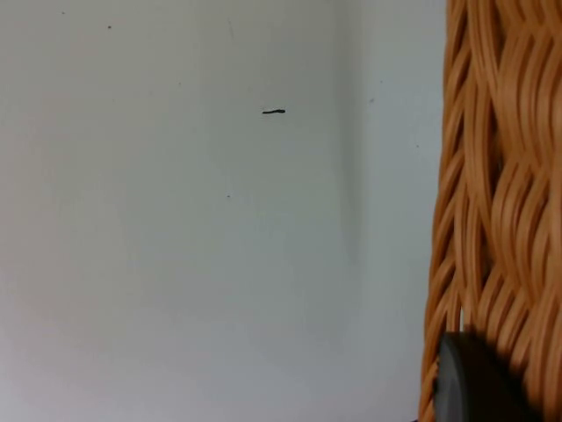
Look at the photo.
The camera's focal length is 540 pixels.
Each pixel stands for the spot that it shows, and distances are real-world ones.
**How far from the spot at pixel (x=353, y=379) is the spot at pixel (x=167, y=93)? Reply in plain English.**
22.6 centimetres or so.

**Based on this photo, what's the distance between the spot at pixel (x=383, y=135) and the spot at pixel (x=414, y=395)? Reply in plain English.**
I'd say 19.2 centimetres.

**What's the depth of the spot at pixel (x=353, y=379) in this frame? Reply in plain English.**
Estimated at 37.6 centimetres.

**The spot at pixel (x=302, y=253) closer than 20 centimetres to the lens?**
No

**Which one is more in the foreground, the spot at pixel (x=167, y=93) or the spot at pixel (x=383, y=135)? Reply in plain English.**
That's the spot at pixel (x=167, y=93).

